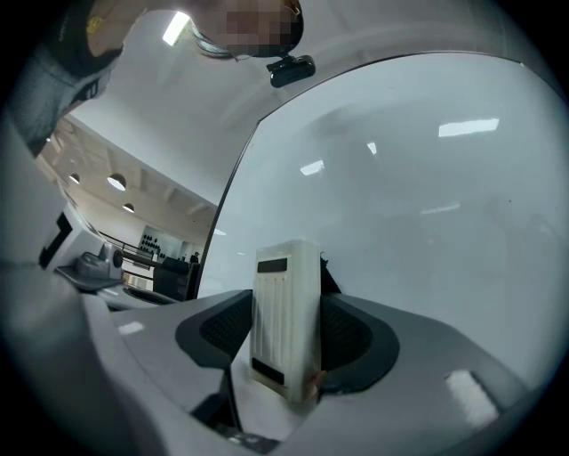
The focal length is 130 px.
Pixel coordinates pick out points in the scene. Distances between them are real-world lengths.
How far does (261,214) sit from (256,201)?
3.8cm

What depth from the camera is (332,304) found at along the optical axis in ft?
0.241

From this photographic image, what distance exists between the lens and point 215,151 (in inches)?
93.63

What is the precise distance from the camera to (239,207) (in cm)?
28.2

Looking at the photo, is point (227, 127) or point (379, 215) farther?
point (227, 127)

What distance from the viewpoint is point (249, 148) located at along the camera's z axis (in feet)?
1.344

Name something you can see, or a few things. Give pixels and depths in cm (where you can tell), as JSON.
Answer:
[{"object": "eraser", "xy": [286, 321], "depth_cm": 7.4}, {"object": "whiteboard", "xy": [418, 206]}]

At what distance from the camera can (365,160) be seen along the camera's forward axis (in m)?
0.145

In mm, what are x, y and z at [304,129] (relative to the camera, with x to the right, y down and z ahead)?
(42, -212, 256)

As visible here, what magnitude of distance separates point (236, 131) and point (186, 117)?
105.3 centimetres

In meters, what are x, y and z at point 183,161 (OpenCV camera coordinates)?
(-1.769, -1.122, 1.875)

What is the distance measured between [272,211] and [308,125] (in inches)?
8.56

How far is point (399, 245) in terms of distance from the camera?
3.81 inches

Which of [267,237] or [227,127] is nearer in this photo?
[267,237]

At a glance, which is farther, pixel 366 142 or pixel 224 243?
pixel 224 243

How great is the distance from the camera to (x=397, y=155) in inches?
4.75

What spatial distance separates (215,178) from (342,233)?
2.900 metres

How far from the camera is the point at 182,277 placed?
58.42 inches
